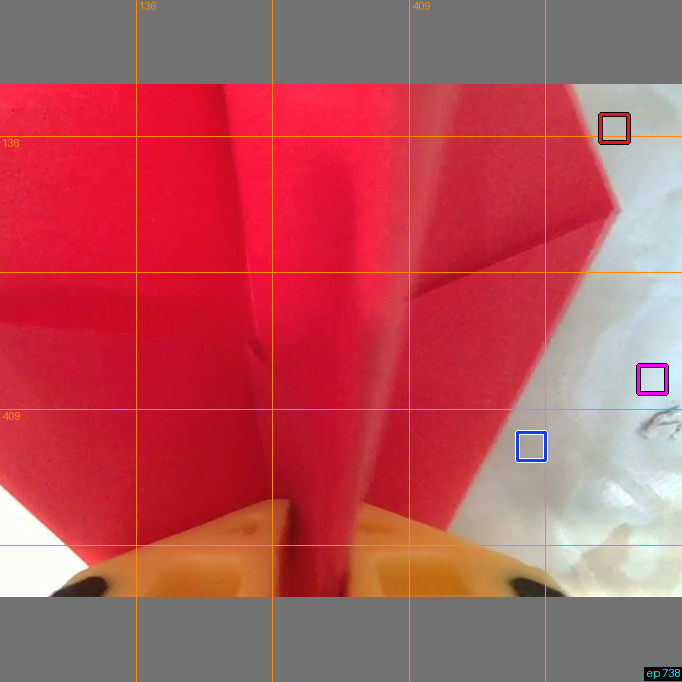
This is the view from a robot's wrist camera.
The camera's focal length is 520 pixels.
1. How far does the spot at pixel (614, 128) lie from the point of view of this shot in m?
0.074 m.
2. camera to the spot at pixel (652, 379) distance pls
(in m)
0.086 m.
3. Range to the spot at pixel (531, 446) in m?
0.089 m.
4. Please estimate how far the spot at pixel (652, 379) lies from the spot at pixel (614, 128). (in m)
0.040 m.
